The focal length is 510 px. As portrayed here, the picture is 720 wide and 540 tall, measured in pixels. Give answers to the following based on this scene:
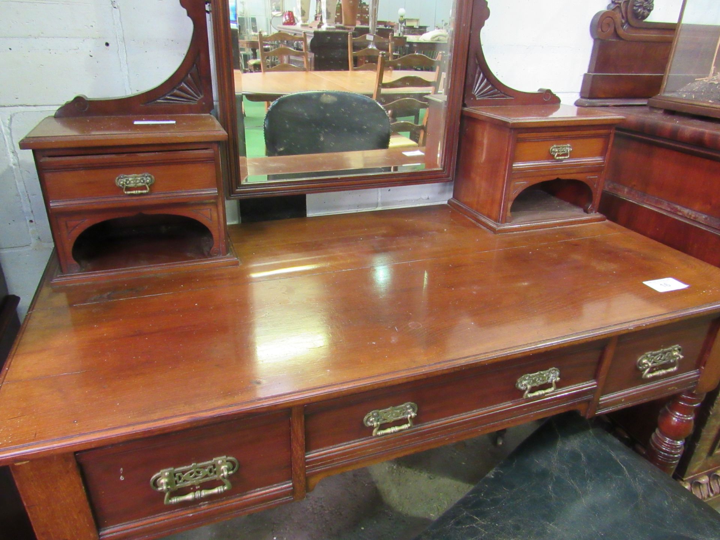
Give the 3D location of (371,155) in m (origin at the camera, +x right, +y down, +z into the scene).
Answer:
(0.03, -0.31, 1.39)

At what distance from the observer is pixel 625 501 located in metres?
1.02

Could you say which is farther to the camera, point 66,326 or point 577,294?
point 577,294

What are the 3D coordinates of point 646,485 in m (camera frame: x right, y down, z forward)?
(0.59, 0.45, 1.06)

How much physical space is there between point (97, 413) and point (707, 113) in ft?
5.01

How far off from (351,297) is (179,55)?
711 mm

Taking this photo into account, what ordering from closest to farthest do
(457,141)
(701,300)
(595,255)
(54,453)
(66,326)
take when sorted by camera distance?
(54,453), (66,326), (701,300), (595,255), (457,141)

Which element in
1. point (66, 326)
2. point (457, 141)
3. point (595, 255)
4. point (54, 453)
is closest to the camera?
point (54, 453)

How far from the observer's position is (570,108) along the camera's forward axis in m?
1.45

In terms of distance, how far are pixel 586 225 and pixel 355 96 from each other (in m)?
0.72

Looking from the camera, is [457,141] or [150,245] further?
[457,141]

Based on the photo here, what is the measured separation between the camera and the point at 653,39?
1.60 metres

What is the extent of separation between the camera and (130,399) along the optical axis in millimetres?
713

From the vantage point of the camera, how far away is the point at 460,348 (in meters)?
0.85

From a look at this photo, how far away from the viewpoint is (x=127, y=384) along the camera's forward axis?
2.43 feet

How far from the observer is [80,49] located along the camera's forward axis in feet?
3.68

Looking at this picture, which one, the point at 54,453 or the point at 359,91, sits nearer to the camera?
the point at 54,453

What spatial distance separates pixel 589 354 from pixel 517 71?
92cm

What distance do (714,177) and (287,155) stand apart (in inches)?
41.3

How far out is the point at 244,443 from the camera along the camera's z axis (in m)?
0.79

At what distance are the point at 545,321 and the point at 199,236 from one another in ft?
2.62

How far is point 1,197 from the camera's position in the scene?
47.3 inches

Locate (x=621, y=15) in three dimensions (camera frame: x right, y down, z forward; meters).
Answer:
(0.79, -0.77, 1.54)
